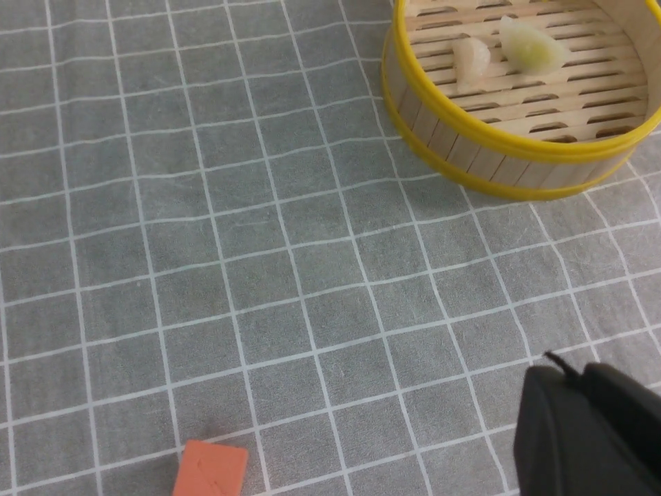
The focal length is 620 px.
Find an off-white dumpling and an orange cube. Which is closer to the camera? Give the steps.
Off-white dumpling: pixel (536, 54), depth ≈ 47.5 cm
Orange cube: pixel (214, 462), depth ≈ 35.5 cm
Depths: 35.5 < 47.5
Answer: orange cube
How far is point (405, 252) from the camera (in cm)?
45.8
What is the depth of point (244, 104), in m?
0.50
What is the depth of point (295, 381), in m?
0.41
